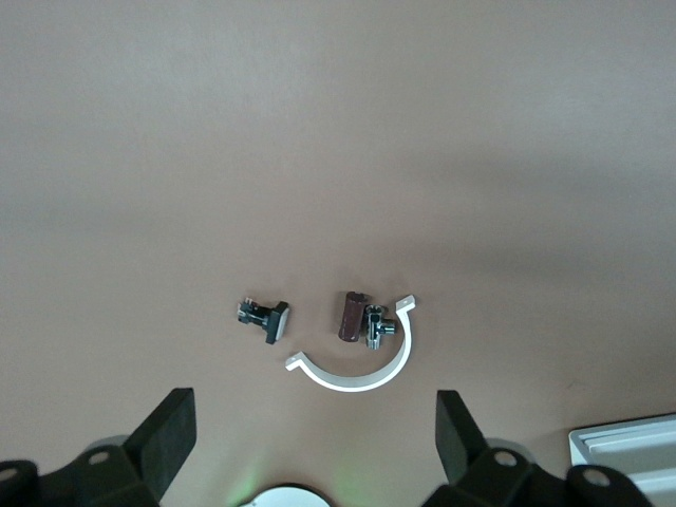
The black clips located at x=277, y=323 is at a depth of 54.4 cm.
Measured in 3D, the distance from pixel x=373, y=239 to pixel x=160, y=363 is 36.5 cm.
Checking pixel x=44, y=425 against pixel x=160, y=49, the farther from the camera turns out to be pixel x=44, y=425.
